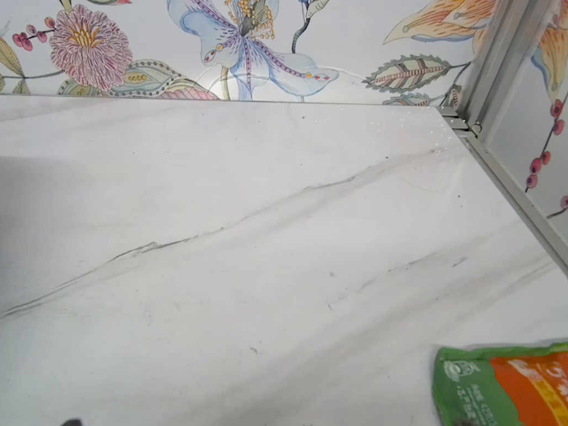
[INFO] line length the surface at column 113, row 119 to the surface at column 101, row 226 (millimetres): 155
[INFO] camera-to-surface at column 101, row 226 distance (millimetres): 258
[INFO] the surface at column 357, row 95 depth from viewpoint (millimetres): 482
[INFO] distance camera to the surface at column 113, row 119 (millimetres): 370
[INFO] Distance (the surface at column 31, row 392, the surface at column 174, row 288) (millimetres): 87
